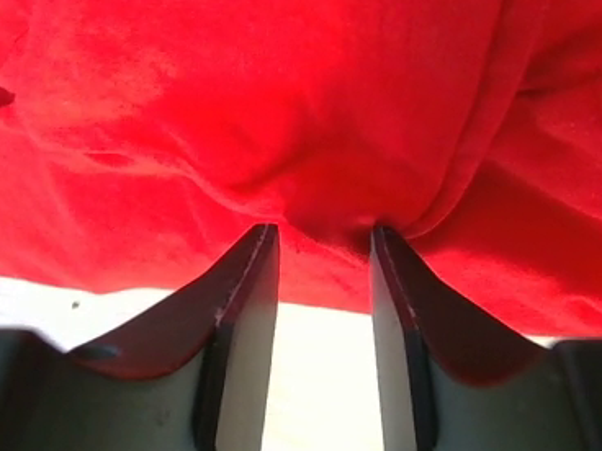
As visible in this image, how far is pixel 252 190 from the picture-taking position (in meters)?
0.165

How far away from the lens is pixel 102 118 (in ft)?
0.600

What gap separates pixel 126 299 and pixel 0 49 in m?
0.203

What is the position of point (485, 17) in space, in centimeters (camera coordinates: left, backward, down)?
(-3.1, -10.3, -3.5)

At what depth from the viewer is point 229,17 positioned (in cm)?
13.8

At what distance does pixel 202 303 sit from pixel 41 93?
0.375 feet

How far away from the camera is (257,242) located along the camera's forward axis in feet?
0.418

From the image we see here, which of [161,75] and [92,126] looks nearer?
[161,75]

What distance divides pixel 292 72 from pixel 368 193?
0.106ft

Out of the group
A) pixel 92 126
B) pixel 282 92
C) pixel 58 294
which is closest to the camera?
pixel 282 92

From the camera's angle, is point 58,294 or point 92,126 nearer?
point 92,126

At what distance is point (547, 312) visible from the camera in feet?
0.480

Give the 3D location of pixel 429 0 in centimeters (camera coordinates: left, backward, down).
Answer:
(-2.2, -10.7, -3.9)

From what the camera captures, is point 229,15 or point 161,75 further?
point 161,75

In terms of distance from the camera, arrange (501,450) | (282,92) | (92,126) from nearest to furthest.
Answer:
(501,450) < (282,92) < (92,126)

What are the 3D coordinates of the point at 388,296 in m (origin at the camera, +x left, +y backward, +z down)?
(-0.014, -0.102, 0.011)

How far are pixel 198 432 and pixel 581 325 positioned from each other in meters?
0.108

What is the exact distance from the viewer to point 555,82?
0.358 feet

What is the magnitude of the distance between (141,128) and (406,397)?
0.126m

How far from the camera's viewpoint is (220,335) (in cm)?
8.3

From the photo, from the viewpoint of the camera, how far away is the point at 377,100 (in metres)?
0.130

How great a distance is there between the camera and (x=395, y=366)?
0.305 ft

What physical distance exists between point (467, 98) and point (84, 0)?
95mm
